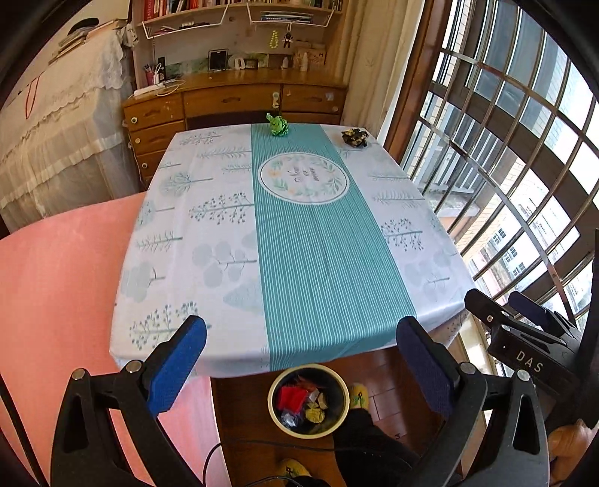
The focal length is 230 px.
I need the actual distance from the surface at [170, 131] to the surface at [395, 152], not the on-screen one.
117.3 centimetres

Tell me how far into the scene the surface at [283, 156] sits, measured from the camera.
53.6 centimetres

What depth would a depth sensor at the camera report for the surface at [182, 221]?
38.3 centimetres

What's the camera depth reading for the surface at [413, 265]?
38.0 centimetres

